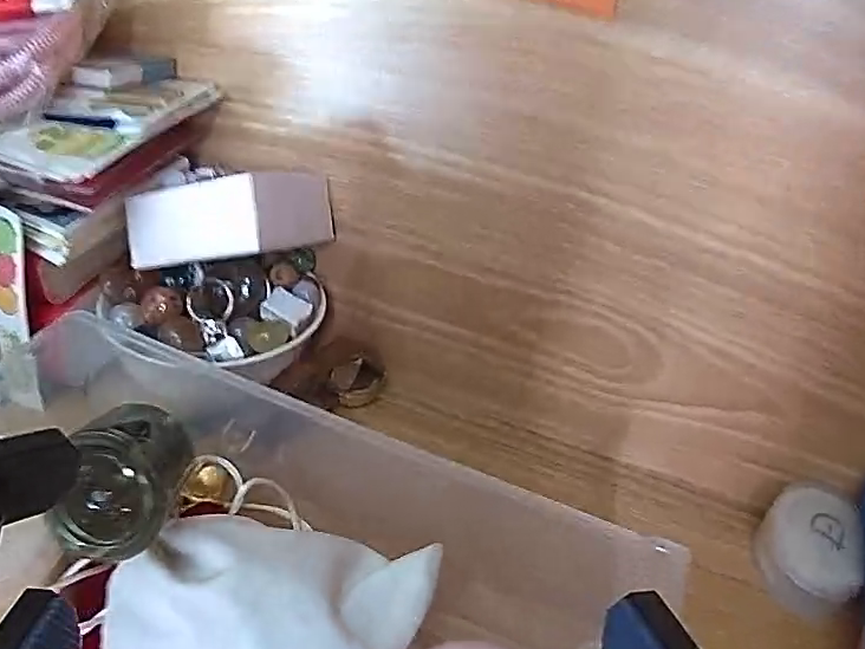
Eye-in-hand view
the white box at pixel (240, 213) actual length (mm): 98
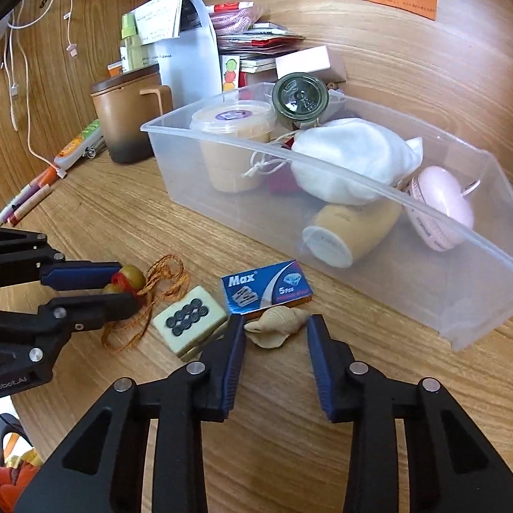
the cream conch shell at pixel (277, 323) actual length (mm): 31
